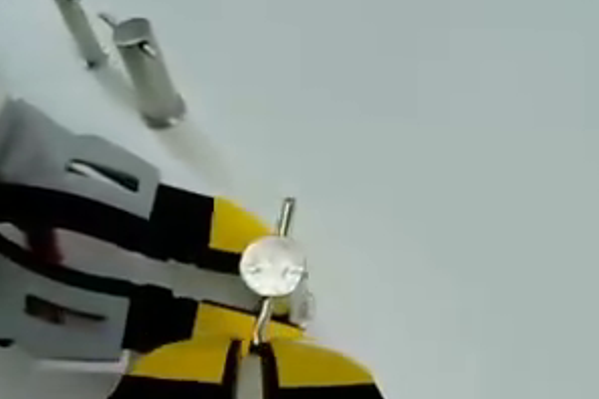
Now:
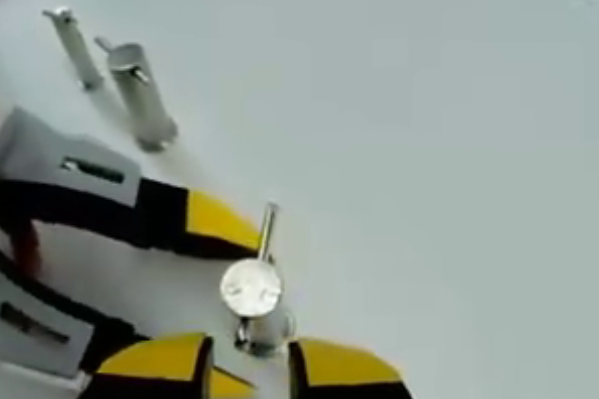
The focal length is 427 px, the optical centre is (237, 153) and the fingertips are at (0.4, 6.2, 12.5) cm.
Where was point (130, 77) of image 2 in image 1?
[136, 51]
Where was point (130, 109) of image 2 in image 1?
[135, 84]
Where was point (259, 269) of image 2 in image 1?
[279, 246]
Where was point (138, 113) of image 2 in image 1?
[144, 88]
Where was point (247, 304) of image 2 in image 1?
[268, 283]
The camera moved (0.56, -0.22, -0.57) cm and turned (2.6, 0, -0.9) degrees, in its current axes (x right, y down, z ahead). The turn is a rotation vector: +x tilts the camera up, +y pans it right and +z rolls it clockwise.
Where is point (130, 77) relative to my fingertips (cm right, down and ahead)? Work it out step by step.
Match in image 1: (136, 51)
Lens distortion: small
Corrected for the turn = (136, 51) rotated by (-2.6, 0, 0.9) degrees = (138, 70)
Disparity in x = 138 - 130 = 8 px, too small to triangulate
Estimated depth ≈ 19.9 cm
Right of the camera ≈ -5.2 cm
Down from the camera ≈ -3.7 cm
From the fingertips = (right, down, depth) - fingertips = (-5.2, -3.7, 19.9) - (0.4, 6.2, 12.5) = (-5.6, -9.9, 7.4) cm
Between the fingers? no
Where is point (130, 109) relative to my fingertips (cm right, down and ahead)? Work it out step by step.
Match in image 1: (135, 84)
Lens distortion: small
Corrected for the turn = (135, 84) rotated by (-2.6, 0, 0.9) degrees = (137, 102)
Disparity in x = 137 - 130 = 7 px, too small to triangulate
Estimated depth ≈ 22.2 cm
Right of the camera = (x - centre x) × depth / focal length = (130 - 237) × 22.2 / 427 = -5.6 cm
Down from the camera = (y - centre y) × depth / focal length = (109 - 153) × 22.2 / 427 = -2.3 cm
From the fingertips = (right, down, depth) - fingertips = (-5.6, -2.3, 22.2) - (0.4, 6.2, 12.5) = (-6.0, -8.5, 9.7) cm
Between the fingers? no
